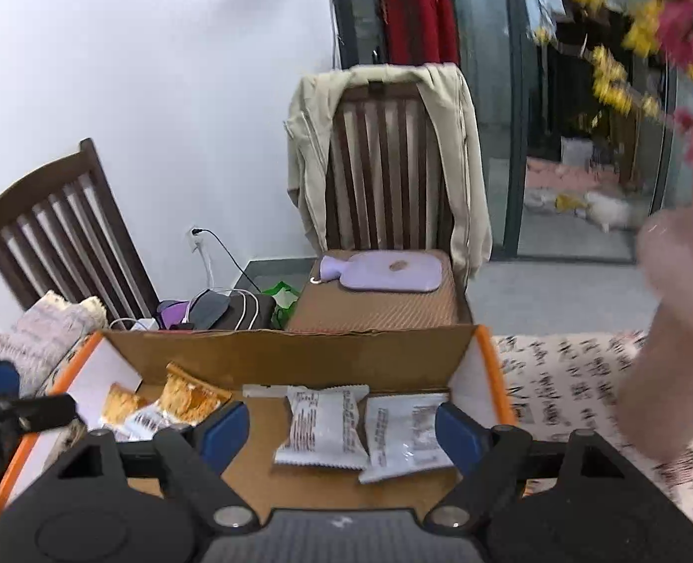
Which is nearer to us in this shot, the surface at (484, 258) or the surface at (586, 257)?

the surface at (484, 258)

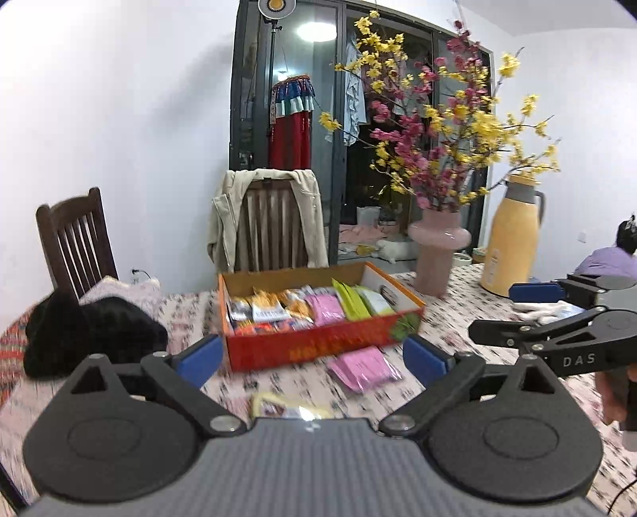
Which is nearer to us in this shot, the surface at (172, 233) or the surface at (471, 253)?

the surface at (172, 233)

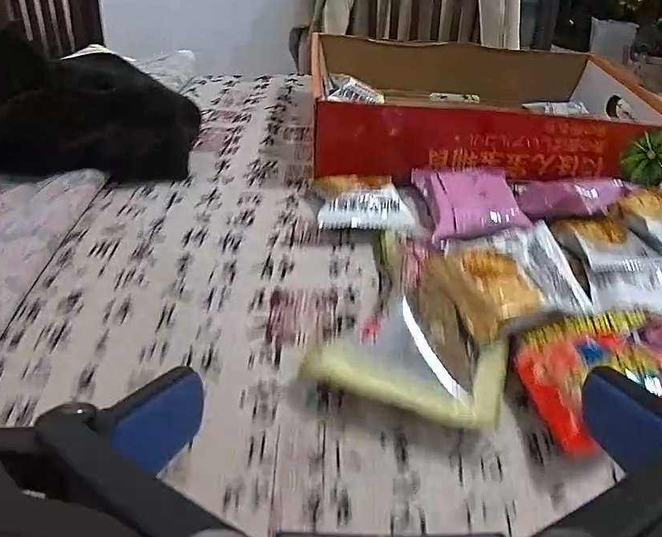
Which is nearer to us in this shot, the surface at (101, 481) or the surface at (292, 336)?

the surface at (101, 481)

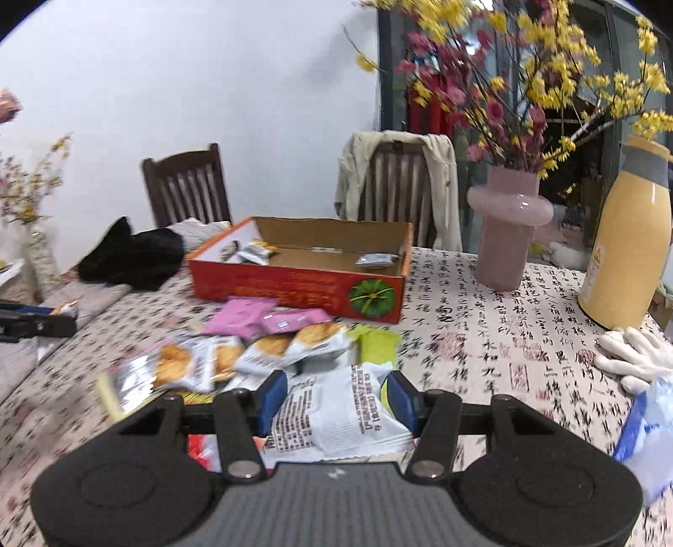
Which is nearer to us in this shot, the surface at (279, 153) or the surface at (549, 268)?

the surface at (549, 268)

